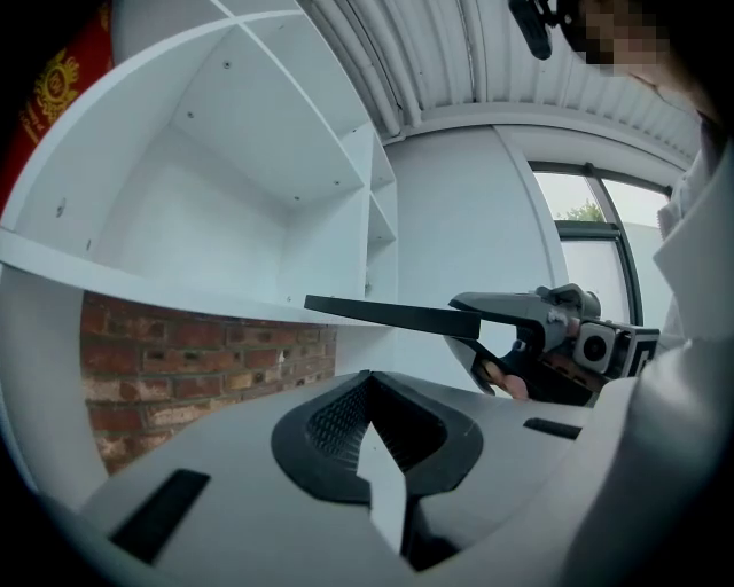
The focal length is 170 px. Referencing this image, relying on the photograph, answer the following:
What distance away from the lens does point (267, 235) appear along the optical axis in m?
0.412

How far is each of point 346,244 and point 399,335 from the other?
0.679 metres

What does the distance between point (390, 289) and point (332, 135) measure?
1.627 feet

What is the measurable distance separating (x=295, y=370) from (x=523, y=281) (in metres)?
1.126

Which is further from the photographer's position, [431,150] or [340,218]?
[431,150]

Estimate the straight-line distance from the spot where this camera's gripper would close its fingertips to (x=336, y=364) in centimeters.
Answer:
63.4

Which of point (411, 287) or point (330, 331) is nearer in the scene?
point (330, 331)

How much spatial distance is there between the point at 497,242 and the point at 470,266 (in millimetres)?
214

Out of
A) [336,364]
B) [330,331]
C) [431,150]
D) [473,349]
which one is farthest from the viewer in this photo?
[431,150]

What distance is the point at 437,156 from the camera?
1.073m

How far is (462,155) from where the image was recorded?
3.258ft

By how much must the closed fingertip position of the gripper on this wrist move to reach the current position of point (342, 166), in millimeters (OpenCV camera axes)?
(-65, -332, 225)

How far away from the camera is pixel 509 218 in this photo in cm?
79.9

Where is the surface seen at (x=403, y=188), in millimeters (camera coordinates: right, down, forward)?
(250, -743, 1125)

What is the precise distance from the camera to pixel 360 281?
0.354 metres

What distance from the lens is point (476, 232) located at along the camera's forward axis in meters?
0.868

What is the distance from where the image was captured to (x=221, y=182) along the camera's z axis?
280mm

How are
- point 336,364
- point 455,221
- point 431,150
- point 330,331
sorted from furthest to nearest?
point 431,150 > point 455,221 > point 330,331 > point 336,364

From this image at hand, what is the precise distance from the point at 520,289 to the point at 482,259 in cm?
25.4

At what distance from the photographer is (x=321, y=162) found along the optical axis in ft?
1.051

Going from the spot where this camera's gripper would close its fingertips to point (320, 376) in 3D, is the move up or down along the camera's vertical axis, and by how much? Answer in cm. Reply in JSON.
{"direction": "down", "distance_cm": 31.0}

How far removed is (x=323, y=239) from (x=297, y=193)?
16.2cm

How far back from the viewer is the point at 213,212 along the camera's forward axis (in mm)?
276

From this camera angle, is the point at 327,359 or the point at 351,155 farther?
the point at 327,359

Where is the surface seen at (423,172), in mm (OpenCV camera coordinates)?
(405, -872, 1088)

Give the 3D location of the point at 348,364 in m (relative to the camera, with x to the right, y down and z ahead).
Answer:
(-0.080, 0.289, 0.661)

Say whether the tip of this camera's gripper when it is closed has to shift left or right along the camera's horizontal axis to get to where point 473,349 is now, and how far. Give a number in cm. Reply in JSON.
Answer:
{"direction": "right", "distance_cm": 8.1}
